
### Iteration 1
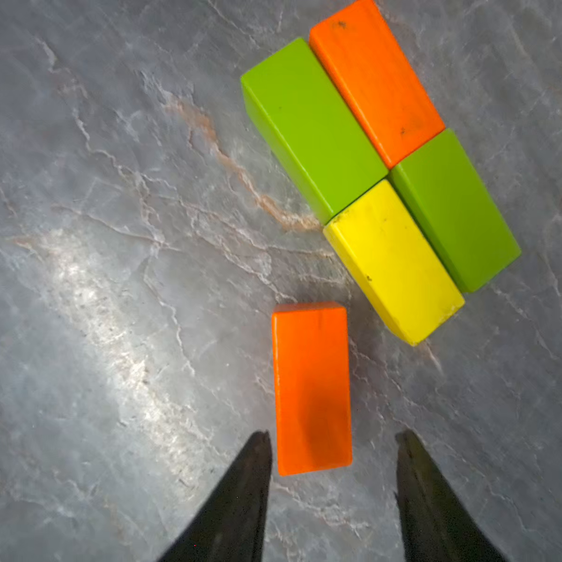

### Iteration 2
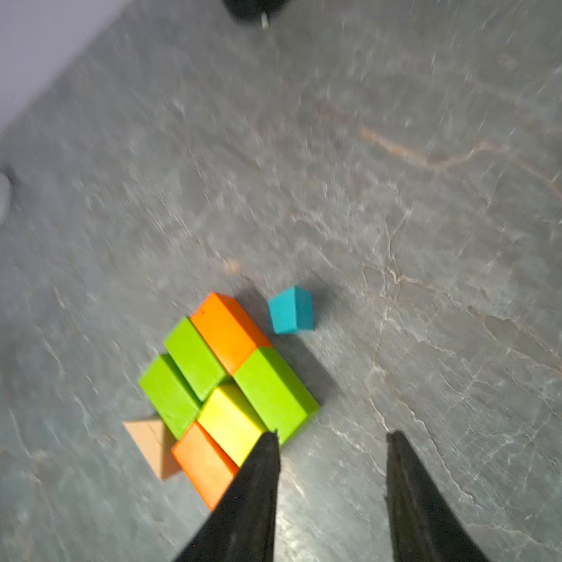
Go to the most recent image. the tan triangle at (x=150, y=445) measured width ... 2.8 cm.
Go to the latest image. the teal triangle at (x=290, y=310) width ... 3.6 cm.
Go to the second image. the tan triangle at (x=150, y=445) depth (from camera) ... 24.8 cm.
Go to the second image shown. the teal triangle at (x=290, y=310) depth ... 24.0 cm.
